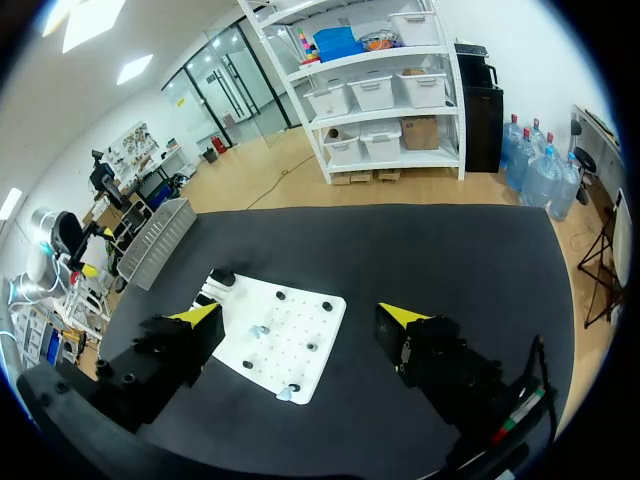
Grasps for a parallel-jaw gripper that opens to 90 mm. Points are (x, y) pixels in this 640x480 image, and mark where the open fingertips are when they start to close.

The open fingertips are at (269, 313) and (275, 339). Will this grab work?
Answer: No

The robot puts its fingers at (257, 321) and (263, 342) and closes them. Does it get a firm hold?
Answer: Yes

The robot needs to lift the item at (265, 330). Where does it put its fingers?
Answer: [[258, 321], [262, 341]]

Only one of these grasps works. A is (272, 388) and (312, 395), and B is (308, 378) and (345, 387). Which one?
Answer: A

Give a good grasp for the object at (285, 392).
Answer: [[279, 388], [305, 395]]

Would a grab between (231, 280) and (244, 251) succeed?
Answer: No

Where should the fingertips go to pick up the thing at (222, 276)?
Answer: [[221, 296], [234, 266]]

